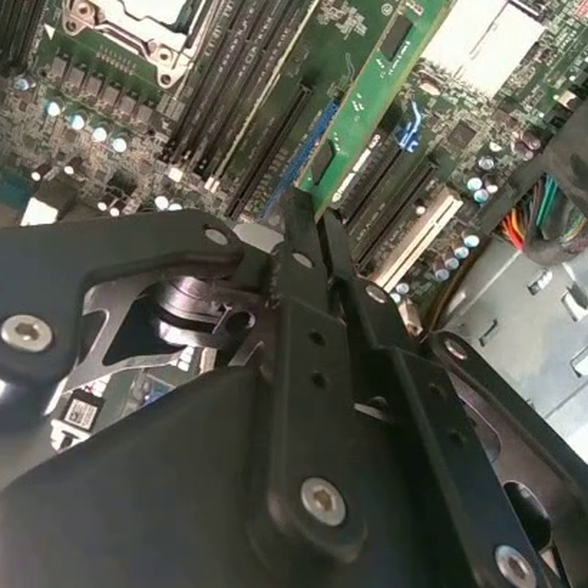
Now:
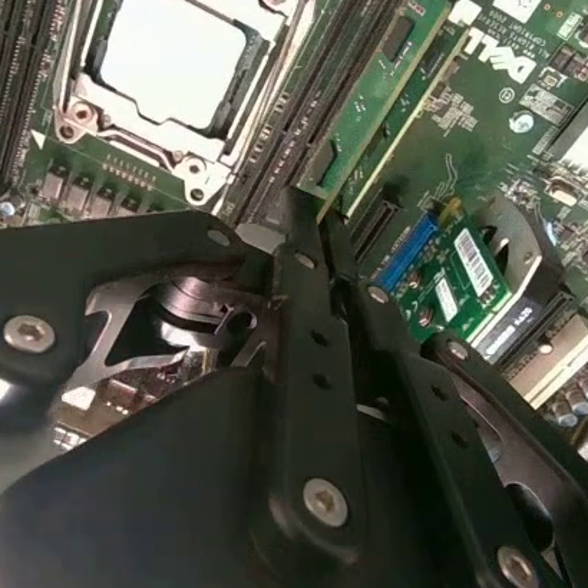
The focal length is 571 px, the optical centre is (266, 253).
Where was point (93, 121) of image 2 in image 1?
[91, 16]
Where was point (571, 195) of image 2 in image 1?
[436, 88]
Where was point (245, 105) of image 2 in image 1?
[202, 8]
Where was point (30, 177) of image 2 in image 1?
[41, 62]
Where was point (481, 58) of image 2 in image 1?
out of view
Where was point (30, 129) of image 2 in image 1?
[44, 23]
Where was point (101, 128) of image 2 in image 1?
[97, 22]
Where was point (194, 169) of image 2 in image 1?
[164, 57]
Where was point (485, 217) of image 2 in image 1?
hidden
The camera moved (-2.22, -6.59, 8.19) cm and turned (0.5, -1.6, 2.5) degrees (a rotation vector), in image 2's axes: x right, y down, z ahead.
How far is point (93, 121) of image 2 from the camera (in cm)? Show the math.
In image 1: (91, 16)
Lens distortion: small
Corrected for the turn = (91, 16) rotated by (-0.5, 1.6, -2.5) degrees = (99, 31)
Parallax in y = 31 − 121 = -90 px
Pixels from centre = 31 − 253 = -222 px
Depth = (focal length × move down − pixels from centre × move ahead) / parallax = (571 × (-6.59) − (-222) × 8.19) / (-90) = (-3762.89 − (-1818.18)) / (-90) = -1944.71 / (-90) = 21.6 cm
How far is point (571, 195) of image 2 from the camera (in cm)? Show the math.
In image 1: (436, 88)
Lens distortion: small
Corrected for the turn = (436, 88) rotated by (-0.5, 1.6, -2.5) degrees = (446, 84)
Parallax in x = 446 − 571 = -125 px
Pixels from centre = 446 − 266 = 180 px
Depth = (focal length × move right − pixels from centre × move ahead) / parallax = (571 × (-2.22) − 180 × 8.19) / (-125) = (-1267.62 − 1474.2) / (-125) = -2741.82 / (-125) = 21.9 cm
